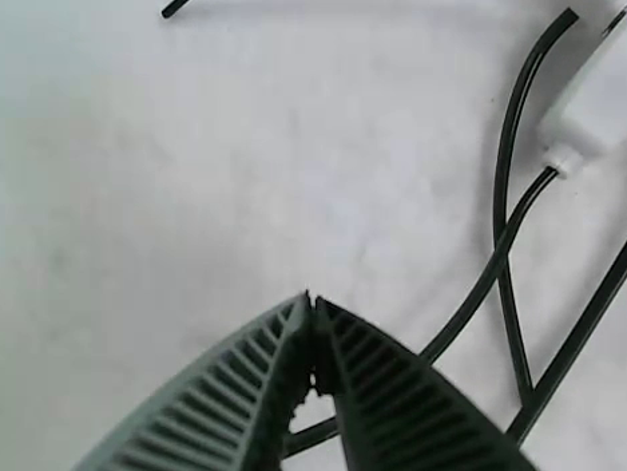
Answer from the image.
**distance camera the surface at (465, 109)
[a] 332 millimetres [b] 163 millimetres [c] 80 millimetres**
[b] 163 millimetres

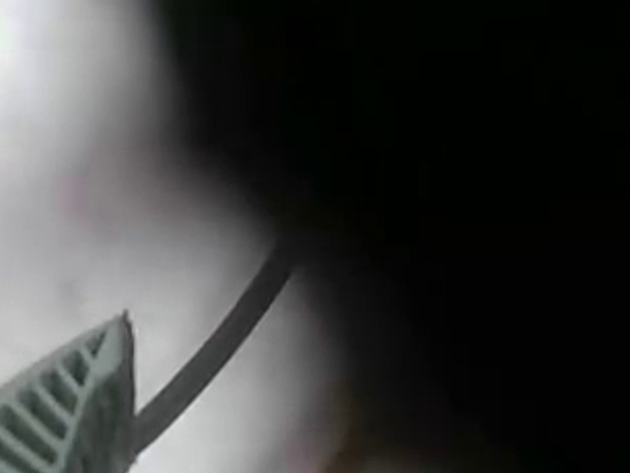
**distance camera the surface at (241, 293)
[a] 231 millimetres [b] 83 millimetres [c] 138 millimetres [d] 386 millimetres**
[c] 138 millimetres

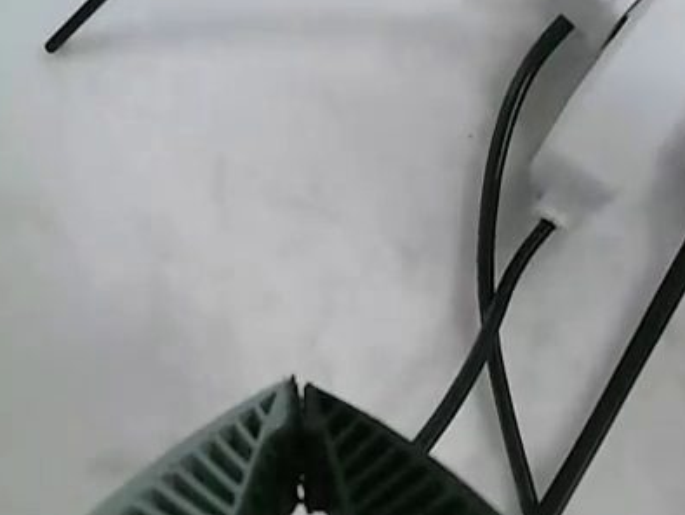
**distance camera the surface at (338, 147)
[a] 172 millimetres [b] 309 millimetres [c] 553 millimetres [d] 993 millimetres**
[a] 172 millimetres

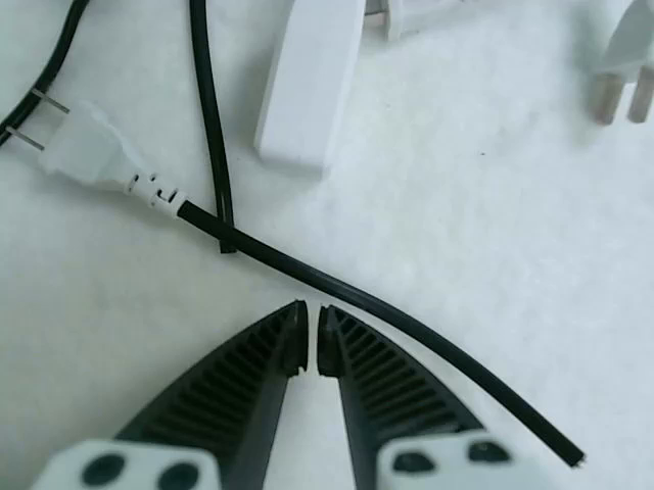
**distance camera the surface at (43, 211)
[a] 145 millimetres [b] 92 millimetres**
[a] 145 millimetres

